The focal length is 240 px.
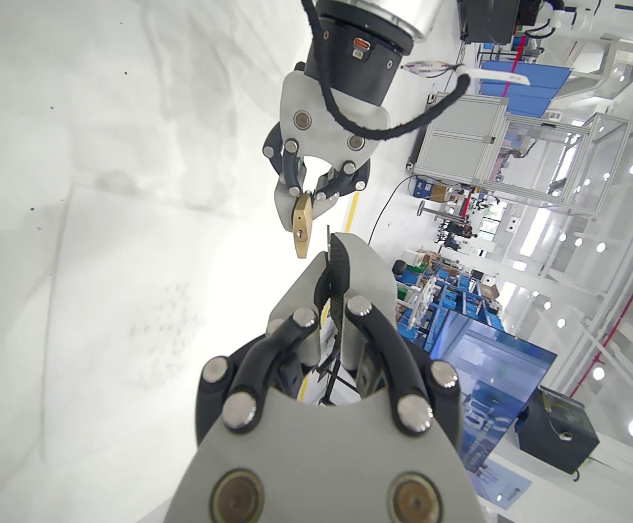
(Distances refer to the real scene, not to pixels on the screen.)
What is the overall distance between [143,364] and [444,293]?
5.366 m

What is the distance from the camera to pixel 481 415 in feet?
6.426

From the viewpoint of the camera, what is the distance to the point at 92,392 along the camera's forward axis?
0.218 meters

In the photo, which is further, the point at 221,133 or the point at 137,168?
the point at 221,133

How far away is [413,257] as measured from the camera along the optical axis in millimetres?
4511

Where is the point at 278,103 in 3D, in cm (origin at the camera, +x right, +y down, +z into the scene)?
(-5.2, -18.5, 29.3)

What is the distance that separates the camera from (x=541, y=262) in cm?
565.5

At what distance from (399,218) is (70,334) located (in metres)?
3.693

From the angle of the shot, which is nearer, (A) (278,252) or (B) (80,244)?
(B) (80,244)

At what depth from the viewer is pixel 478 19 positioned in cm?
273.6

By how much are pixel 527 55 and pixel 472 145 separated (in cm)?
423.0

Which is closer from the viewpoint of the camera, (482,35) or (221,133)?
(221,133)

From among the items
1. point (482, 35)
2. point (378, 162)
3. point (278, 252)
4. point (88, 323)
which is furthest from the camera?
point (482, 35)

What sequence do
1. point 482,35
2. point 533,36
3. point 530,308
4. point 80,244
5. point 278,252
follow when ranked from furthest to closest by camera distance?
point 530,308, point 482,35, point 533,36, point 278,252, point 80,244

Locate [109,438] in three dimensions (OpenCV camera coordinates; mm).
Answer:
(-251, 225, 246)

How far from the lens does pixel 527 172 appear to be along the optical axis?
8.222 feet

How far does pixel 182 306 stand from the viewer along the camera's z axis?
27.6 cm

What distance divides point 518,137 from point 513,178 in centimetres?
43.7

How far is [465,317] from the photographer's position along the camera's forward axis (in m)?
1.954

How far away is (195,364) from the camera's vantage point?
32.3cm

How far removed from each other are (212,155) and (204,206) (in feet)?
0.184

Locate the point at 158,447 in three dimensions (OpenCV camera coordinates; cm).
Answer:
(-23.7, 29.1, 31.3)

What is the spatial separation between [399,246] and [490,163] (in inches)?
76.29
